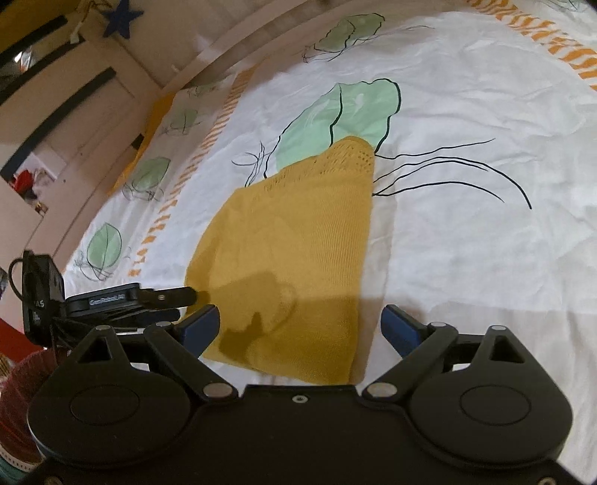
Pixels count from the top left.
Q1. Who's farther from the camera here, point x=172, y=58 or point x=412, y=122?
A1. Point x=172, y=58 is the farther one.

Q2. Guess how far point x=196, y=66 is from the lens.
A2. That's 40.1 inches.

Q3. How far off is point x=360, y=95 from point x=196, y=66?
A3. About 40.3 inches apart.

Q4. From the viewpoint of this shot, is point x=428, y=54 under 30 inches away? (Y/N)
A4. Y.

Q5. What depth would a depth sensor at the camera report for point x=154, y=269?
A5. Maybe 18.0 inches.

